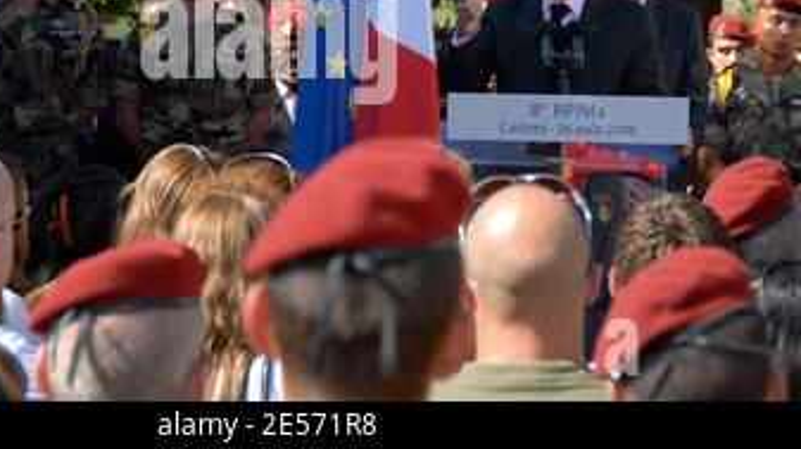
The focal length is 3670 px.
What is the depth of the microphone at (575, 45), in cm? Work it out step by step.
Edges: (574, 21), (577, 69)
Physical size parallel to the image plane ≈ 16.0 cm
Size in the image = √((577 − 574)² + (69 − 21)²) = 48 px
Distance from the camera = focal length × physical size ÷ size in the image = 3670 × 16.0 ÷ 48 = 1223.3 cm
